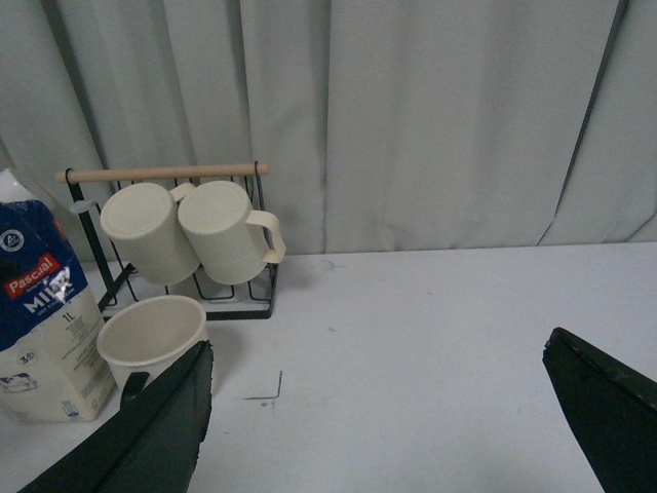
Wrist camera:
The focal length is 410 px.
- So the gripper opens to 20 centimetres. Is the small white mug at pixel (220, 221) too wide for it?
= Nope
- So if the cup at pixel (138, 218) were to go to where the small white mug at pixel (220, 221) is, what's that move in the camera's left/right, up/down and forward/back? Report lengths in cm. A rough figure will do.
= right 8, then down 0, then back 0
